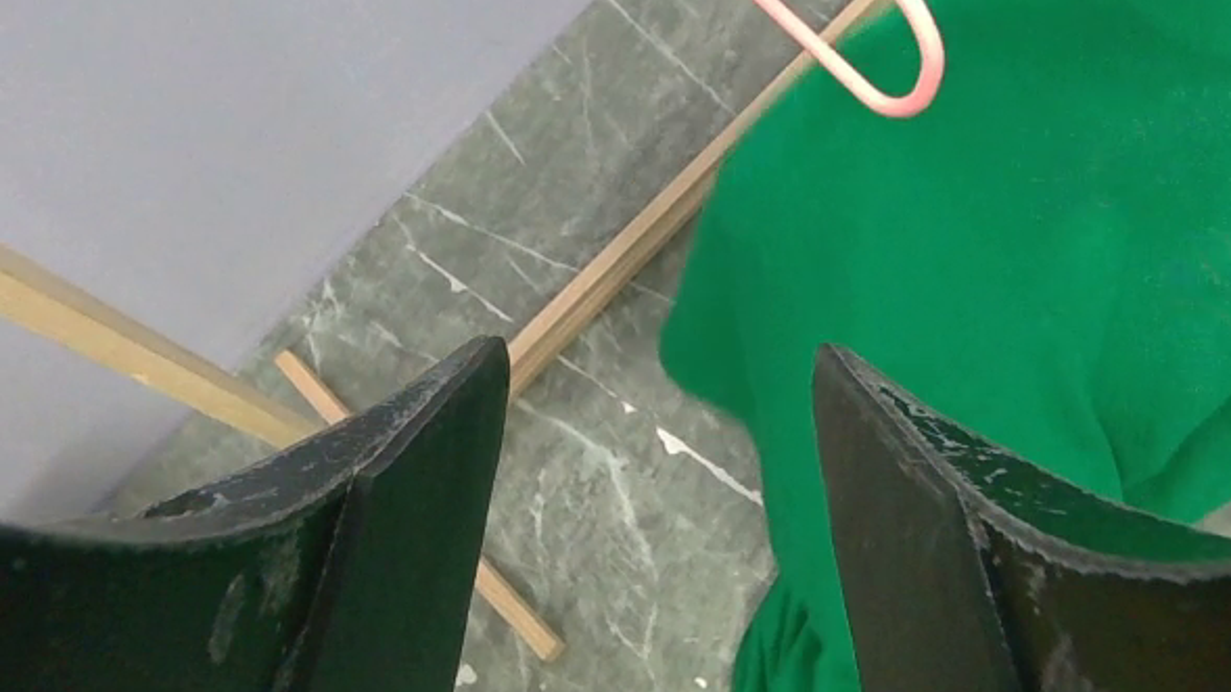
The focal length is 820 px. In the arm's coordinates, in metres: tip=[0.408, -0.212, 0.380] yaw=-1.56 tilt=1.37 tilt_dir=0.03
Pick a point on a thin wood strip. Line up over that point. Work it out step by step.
Thin wood strip: pixel (38, 302)
Going straight down, the gripper lands at: (752, 594)
Offset right in the picture: about -0.218 m
Offset up in the picture: about 0.057 m
Picture right, in the arm's axes = (cos(yaw), sin(yaw)) = (cos(-1.56), sin(-1.56)) = (0.011, -1.000)
Picture up, in the arm's axes = (-sin(yaw), cos(yaw)) = (1.000, 0.011)
Move = offset right * picture right + offset up * picture up = -0.218 * (0.011, -1.000) + 0.057 * (1.000, 0.011) = (0.055, 0.219) m
Goal = tip + move = (0.408, -0.212) + (0.055, 0.219) = (0.463, 0.007) m
Distance to move = sqrt(0.055^2 + 0.219^2) = 0.226 m
Already lined up (within 0.02 m)? 0.226 >= 0.02, so no
